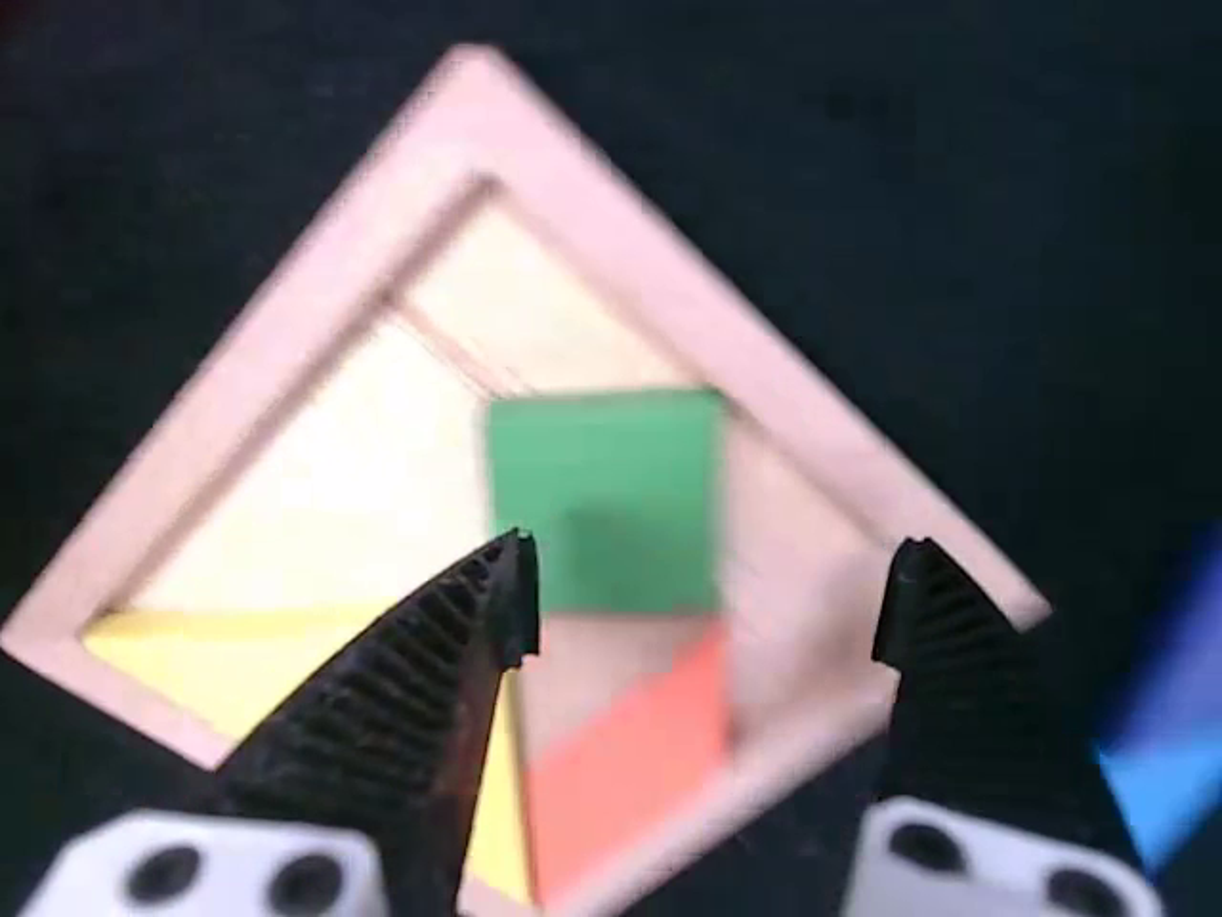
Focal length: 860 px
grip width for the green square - 3.6 centimetres
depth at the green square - 13.7 centimetres
